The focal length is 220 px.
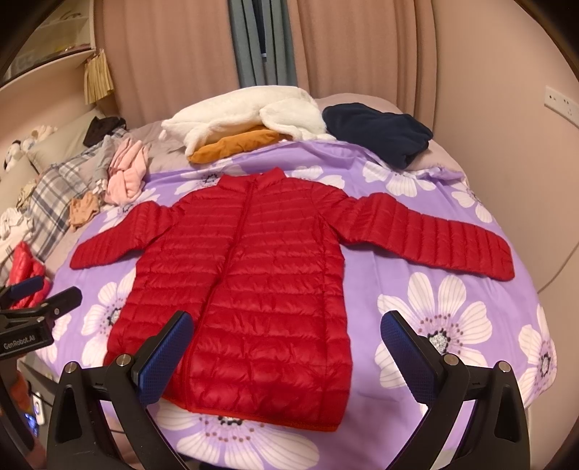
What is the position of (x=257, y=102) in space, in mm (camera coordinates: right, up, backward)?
(-107, 437, -554)

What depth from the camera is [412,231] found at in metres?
0.322

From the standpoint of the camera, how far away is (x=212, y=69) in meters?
0.869

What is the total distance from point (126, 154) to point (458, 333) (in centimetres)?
98.1

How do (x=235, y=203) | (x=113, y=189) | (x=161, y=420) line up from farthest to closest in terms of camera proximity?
(x=113, y=189)
(x=235, y=203)
(x=161, y=420)

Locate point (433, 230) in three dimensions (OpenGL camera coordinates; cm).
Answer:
(22.6, 3.6, -31.8)

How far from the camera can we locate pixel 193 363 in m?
0.214

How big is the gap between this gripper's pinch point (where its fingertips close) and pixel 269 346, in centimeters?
12.6

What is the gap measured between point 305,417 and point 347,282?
0.177 metres

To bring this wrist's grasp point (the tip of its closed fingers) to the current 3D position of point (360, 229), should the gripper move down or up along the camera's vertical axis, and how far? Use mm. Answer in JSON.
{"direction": "up", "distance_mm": 71}

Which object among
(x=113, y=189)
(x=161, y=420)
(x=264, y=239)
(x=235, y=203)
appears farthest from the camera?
(x=113, y=189)

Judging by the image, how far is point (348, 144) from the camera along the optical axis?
0.531 metres

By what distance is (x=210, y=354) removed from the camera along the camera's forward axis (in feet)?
0.730

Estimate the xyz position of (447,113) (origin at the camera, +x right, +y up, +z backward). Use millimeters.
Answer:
(812, 735, -832)

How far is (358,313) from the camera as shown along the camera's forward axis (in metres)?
0.262

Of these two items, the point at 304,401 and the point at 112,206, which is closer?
the point at 304,401

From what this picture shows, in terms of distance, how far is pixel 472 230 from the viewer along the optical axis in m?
0.301

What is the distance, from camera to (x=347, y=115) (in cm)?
54.1

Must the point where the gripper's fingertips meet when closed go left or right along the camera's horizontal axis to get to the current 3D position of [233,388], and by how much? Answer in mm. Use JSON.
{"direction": "left", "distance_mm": 63}

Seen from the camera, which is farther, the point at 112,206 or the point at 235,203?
the point at 112,206

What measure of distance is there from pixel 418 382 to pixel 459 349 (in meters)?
0.224

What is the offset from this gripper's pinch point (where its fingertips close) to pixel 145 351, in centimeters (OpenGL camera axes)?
(-6.1, -0.3, 5.9)

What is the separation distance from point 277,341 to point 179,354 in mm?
158

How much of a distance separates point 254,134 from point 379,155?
337mm

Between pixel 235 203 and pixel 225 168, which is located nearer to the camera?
pixel 235 203

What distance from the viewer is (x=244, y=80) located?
0.924m

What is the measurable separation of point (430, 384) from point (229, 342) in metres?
0.219
